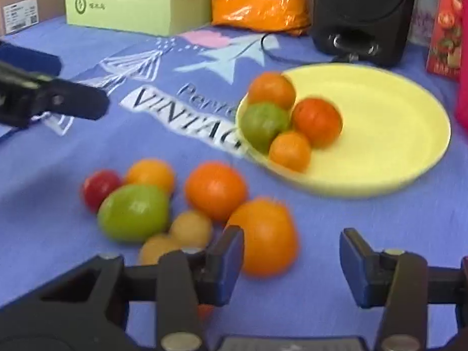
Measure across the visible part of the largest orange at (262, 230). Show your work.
Real span ≈ 4.3 cm
Edges: (251, 199), (278, 275)
Span in pixels = √((278 − 251)² + (275 − 199)²) = 81 px
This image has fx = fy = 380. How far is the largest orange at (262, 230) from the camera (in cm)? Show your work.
Distance = focal length × real span / span in pixels = 380 × 4.3 / 81 = 20.2 cm
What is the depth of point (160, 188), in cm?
23.7
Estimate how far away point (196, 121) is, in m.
0.334
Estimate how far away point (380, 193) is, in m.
0.258
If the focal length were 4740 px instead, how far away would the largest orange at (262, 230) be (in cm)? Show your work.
Distance = focal length × real span / span in pixels = 4740 × 4.3 / 81 = 251.6 cm
